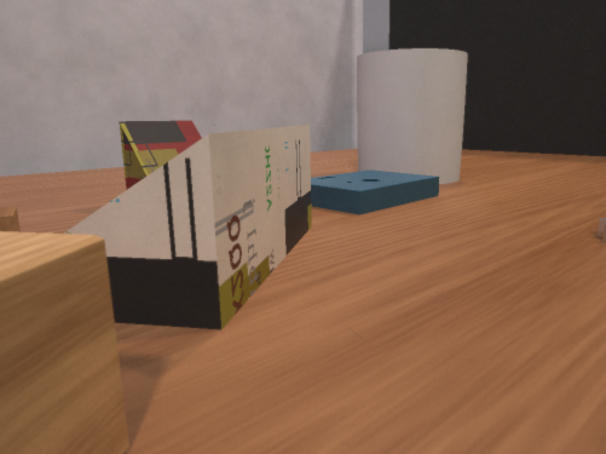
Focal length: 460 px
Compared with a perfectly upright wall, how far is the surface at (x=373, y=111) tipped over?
Approximately 1 degree.
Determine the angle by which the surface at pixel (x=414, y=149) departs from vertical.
Approximately 1 degree.
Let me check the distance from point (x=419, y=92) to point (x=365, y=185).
Approximately 13.9 cm.
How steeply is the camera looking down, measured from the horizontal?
Approximately 13 degrees.
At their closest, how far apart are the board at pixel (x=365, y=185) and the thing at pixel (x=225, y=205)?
Approximately 4.5 cm.
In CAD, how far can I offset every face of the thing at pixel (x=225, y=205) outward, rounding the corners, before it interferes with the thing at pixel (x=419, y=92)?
Approximately 18.2 cm.
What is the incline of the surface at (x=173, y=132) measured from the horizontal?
Approximately 47 degrees.
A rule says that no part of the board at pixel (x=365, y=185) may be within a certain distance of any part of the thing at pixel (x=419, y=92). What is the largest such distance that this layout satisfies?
Approximately 2.4 cm.
